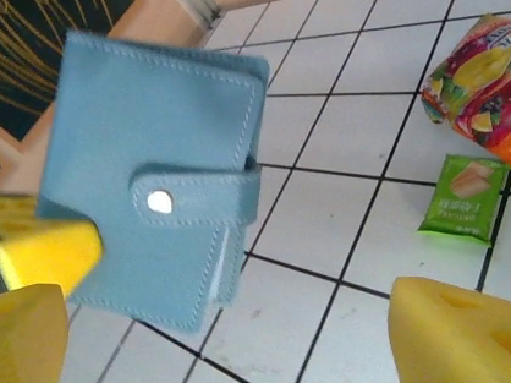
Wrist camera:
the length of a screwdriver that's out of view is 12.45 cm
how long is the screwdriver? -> 12.45 cm
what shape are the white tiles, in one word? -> square
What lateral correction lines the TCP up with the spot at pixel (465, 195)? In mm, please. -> 182 mm to the right
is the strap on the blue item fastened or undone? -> the strap is fastened across the edge.
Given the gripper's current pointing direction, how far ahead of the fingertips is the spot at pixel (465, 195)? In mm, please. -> 226 mm
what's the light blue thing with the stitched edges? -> it's a wallet or card holder with a strap.
